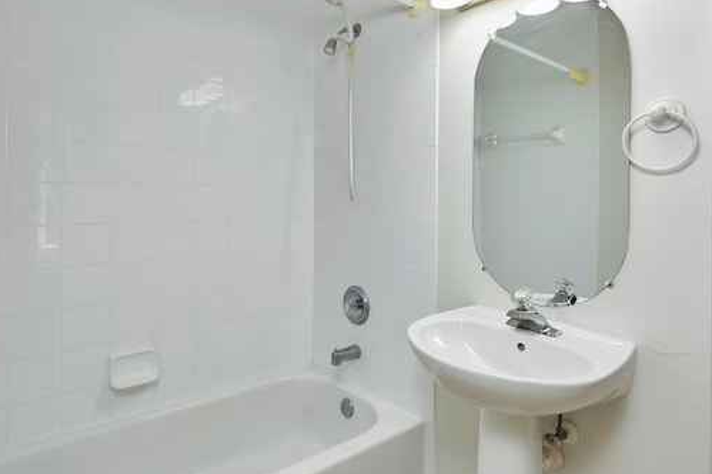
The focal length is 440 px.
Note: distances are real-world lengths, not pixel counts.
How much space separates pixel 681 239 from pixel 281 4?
6.29 feet

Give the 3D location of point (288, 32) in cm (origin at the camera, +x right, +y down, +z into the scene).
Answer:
(-33, -100, 215)

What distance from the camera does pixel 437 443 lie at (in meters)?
1.67

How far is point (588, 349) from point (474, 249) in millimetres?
495

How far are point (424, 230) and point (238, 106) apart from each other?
1.02 meters

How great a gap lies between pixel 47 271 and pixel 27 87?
0.64 meters

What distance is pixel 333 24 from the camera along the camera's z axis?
2119mm

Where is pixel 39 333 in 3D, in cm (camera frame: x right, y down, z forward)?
(-113, 34, 152)

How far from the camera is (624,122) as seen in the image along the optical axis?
1.18 metres

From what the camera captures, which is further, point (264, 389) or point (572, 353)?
point (264, 389)

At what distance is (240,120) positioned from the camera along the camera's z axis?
1.99 m

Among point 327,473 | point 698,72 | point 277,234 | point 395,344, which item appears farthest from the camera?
point 277,234

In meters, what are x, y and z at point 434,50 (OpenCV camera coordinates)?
(0.29, -0.69, 1.64)

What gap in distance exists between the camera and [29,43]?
1497mm

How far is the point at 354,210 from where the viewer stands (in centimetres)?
199

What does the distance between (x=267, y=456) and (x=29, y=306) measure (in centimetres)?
115

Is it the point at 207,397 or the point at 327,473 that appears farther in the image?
the point at 207,397

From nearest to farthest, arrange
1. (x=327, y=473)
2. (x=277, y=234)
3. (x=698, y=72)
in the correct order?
(x=698, y=72) → (x=327, y=473) → (x=277, y=234)

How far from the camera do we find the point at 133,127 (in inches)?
67.0

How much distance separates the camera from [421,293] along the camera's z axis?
171cm

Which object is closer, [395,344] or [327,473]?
[327,473]

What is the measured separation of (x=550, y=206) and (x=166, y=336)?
5.07 feet

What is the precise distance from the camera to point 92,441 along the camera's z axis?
5.17 feet
